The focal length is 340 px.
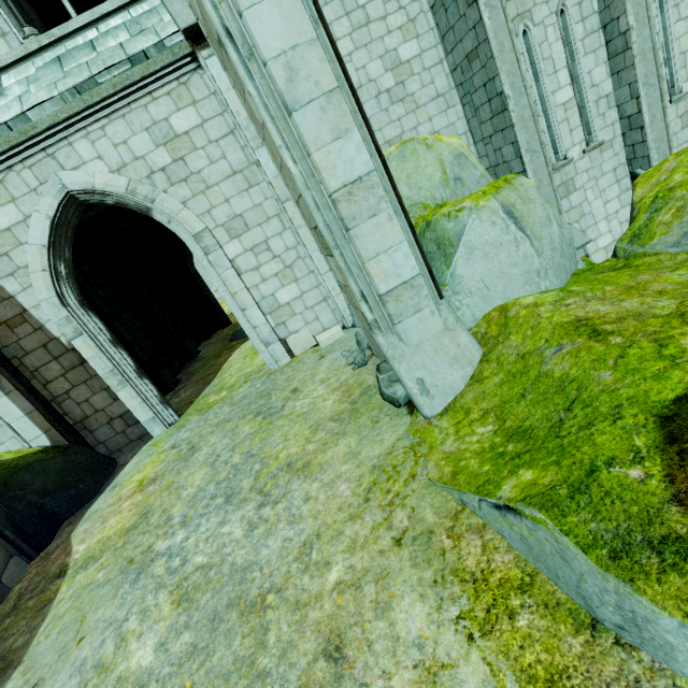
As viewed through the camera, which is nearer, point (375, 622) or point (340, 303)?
point (375, 622)

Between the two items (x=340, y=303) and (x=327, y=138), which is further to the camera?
(x=340, y=303)

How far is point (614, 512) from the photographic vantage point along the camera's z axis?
1.64 meters

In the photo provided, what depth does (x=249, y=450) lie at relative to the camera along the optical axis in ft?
16.2

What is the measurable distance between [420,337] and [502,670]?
263 centimetres

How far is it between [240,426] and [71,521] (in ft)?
10.8

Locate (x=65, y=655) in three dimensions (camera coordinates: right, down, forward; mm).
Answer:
(-2618, 2921, 3229)

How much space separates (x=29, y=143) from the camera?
231 inches

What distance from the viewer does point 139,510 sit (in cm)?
502

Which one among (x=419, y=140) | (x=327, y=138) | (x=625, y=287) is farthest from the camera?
(x=419, y=140)

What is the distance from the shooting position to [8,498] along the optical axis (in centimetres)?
547

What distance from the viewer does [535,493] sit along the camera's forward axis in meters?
1.92

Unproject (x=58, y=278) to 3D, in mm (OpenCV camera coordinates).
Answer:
(-5471, -1247, 6594)

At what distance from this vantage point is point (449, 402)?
3.52m

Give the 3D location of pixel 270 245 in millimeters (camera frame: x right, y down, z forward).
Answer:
(-1533, -2047, 7160)

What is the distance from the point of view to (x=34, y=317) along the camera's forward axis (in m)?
6.66

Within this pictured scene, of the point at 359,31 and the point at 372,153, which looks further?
the point at 359,31

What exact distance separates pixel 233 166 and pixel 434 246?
457cm

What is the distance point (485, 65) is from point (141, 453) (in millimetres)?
10808

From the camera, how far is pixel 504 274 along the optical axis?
13.5 ft

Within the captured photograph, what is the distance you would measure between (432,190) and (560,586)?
457 centimetres

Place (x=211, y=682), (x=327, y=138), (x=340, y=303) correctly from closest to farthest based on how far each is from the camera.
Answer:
(x=211, y=682), (x=327, y=138), (x=340, y=303)

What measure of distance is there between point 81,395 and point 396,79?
995 cm
